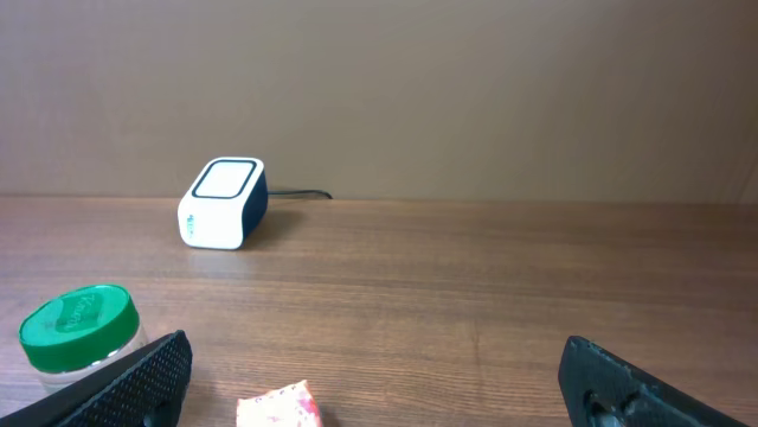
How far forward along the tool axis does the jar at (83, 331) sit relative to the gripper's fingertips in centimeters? 12.2 centimetres
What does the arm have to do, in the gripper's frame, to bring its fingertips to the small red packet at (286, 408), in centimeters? left by 6.0 centimetres, then down by 15.4 centimetres, then forward by 10.5 centimetres
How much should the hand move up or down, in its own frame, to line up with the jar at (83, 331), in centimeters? down by 10.5 centimetres
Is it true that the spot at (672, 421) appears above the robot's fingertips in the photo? no
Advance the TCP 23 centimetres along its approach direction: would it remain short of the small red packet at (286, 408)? no
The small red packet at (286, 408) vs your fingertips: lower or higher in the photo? lower
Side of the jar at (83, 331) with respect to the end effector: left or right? left
